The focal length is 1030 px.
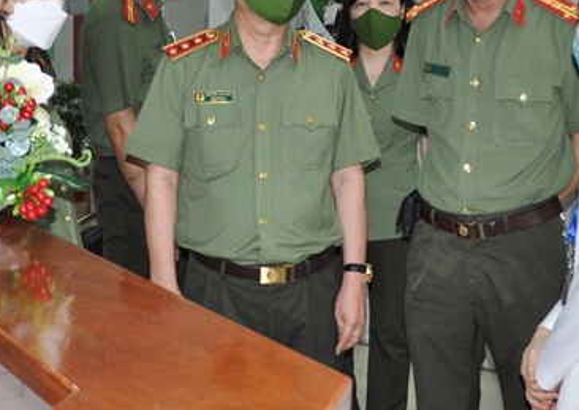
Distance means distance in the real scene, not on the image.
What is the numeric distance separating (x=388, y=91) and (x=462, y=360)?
1.03 meters

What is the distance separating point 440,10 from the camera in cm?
269

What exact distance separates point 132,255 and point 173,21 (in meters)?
3.85

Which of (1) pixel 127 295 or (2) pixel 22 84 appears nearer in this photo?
(1) pixel 127 295

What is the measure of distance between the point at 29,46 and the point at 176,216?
1.71 feet

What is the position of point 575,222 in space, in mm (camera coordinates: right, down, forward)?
(584, 35, 2145)

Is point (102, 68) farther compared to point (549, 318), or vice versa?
point (102, 68)

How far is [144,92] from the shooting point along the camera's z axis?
3.36 m

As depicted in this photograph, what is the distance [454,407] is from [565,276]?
42 cm

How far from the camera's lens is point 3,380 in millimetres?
1555

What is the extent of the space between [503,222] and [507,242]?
0.16ft

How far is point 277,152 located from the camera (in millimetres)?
2342

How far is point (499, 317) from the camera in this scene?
2469 mm

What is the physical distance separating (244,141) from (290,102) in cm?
14

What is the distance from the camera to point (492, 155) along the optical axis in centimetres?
247

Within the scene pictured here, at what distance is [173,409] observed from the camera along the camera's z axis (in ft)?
3.41

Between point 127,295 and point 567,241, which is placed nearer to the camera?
point 127,295

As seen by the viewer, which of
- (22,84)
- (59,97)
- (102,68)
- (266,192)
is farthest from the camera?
(59,97)

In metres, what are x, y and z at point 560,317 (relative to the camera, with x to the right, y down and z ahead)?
(0.51, 0.21, 1.99)

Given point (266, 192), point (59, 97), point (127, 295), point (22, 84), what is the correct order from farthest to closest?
point (59, 97) > point (266, 192) > point (22, 84) > point (127, 295)

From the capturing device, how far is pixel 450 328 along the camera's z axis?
8.22 ft

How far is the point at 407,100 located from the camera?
272cm

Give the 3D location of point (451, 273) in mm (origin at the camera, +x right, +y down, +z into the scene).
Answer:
(385, 161, 2486)
